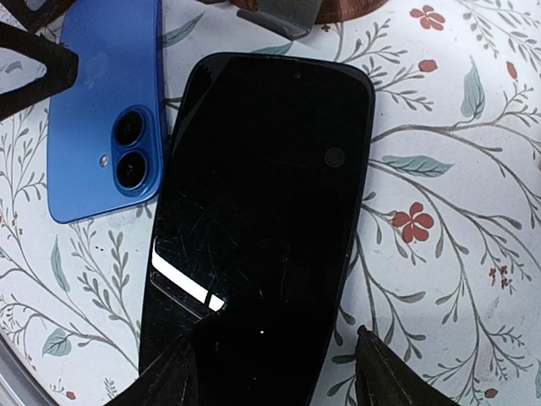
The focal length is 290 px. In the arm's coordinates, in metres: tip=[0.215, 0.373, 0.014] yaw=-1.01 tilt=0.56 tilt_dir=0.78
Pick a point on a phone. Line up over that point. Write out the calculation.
Phone: at (107, 131)
Going straight down, the gripper lands at: (275, 348)
Error right in the image ≈ -0.072 m
Error up in the image ≈ 0.085 m
Image right, in the arm's axes = (cos(yaw), sin(yaw)) = (cos(-1.01), sin(-1.01)) = (0.532, -0.847)
Image up, in the arm's axes = (-sin(yaw), cos(yaw)) = (0.847, 0.532)
Move = error right × image right + error up × image up = -0.072 × (0.532, -0.847) + 0.085 × (0.847, 0.532) = (0.034, 0.106) m
Goal = tip + move = (0.215, 0.373) + (0.034, 0.106) = (0.249, 0.479) m
Length of the move = √(0.034² + 0.106²) = 0.111 m
Already lined up (within 0.02 m)? 0.111 ≥ 0.02, so no
